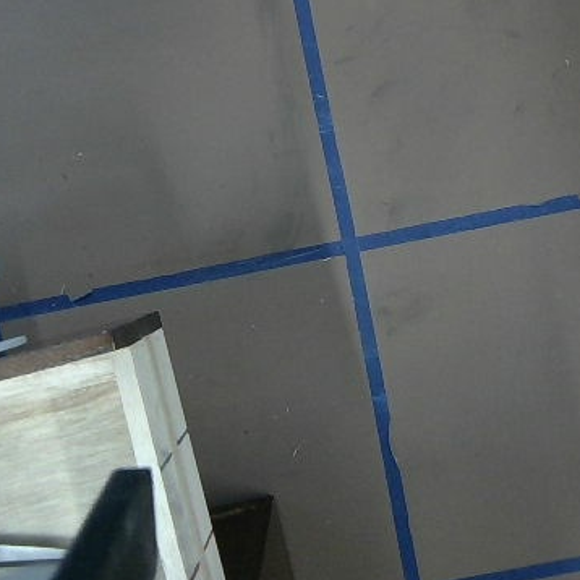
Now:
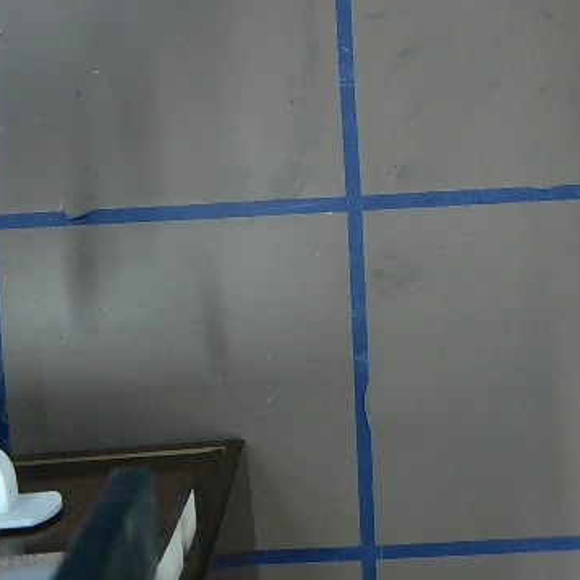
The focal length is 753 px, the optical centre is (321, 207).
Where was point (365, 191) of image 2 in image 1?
[359, 232]
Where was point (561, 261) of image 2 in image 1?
[564, 274]
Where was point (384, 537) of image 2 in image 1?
[429, 576]
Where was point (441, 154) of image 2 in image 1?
[429, 185]
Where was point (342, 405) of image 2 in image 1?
[368, 449]
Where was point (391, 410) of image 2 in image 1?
[417, 447]
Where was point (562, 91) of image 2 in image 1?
[539, 106]
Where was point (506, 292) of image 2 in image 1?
[514, 312]
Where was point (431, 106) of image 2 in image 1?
[412, 139]
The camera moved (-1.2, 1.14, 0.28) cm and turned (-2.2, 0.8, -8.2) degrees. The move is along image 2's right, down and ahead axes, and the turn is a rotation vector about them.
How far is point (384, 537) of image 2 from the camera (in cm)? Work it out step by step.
Same point in image 1: (429, 576)
Lens distortion: small
Without the rotation = (429, 576) rotated by (2.2, -0.8, 8.2) degrees = (366, 551)
Disparity in x = 366 − 384 = -18 px
Pixels from centre = 366 − 321 = 45 px
Depth = (focal length × move right − pixels from centre × move ahead) ÷ disparity = (753 × (-1.2) − 45 × 0.28) ÷ (-18) = (-903.6 − 12.6) ÷ (-18) = -916.2 ÷ (-18) = 50.9 cm
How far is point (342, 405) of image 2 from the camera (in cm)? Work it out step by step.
Same point in image 1: (368, 449)
Lens distortion: small
Without the rotation = (368, 449) rotated by (2.2, -0.8, 8.2) degrees = (324, 421)
Disparity in x = 324 − 342 = -18 px
Pixels from centre = 324 − 321 = 3 px
Depth = (focal length × move right − pixels from centre × move ahead) ÷ disparity = (753 × (-1.2) − 3 × 0.28) ÷ (-18) = (-903.6 − 0.84) ÷ (-18) = -904.44 ÷ (-18) = 50.2 cm
